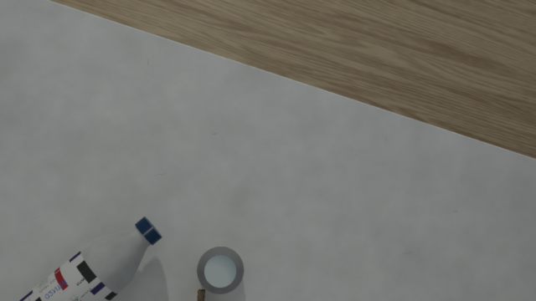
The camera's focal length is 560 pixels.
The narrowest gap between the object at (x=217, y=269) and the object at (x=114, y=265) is 4.8 cm.
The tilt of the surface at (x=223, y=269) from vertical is 90°.
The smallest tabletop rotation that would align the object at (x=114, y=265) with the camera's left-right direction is 41°.
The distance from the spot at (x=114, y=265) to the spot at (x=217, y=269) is 11.5 cm.
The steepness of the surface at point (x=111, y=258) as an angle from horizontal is 25°.
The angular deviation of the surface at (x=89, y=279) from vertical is 84°.
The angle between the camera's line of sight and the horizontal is 79°.
